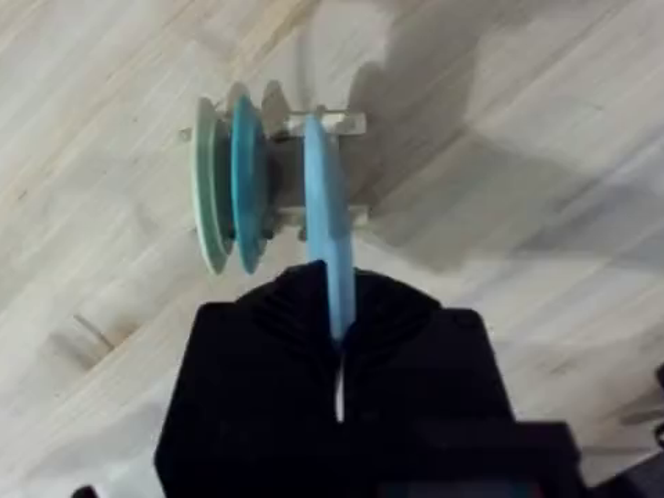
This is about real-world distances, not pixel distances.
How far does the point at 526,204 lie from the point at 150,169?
0.961ft

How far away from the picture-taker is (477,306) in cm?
40.6

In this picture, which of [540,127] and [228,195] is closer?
[228,195]

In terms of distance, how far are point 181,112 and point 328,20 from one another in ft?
0.428

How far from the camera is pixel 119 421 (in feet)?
1.574

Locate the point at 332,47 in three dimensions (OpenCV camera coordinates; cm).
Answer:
(0.0, -14.5, 36.1)

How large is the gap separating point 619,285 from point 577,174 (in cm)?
9.4

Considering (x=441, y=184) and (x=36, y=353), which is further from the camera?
(x=36, y=353)

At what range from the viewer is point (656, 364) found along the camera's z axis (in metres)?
0.403

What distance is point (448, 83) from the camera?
0.359 meters

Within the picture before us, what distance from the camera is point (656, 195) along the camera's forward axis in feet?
1.198

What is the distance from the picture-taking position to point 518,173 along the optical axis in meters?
0.372

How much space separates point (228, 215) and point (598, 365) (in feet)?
1.039

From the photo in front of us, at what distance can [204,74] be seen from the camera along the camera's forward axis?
1.236 feet

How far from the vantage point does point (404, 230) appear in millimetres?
394

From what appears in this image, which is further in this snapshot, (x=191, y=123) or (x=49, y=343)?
(x=49, y=343)

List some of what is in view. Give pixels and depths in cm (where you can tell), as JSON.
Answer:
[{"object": "light blue plate", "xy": [327, 208]}, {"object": "cream plate", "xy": [210, 180], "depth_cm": 29.1}, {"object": "teal plate", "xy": [248, 174], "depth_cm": 28.4}]

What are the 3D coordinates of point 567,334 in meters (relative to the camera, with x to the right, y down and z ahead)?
(0.188, 0.068, 0.404)
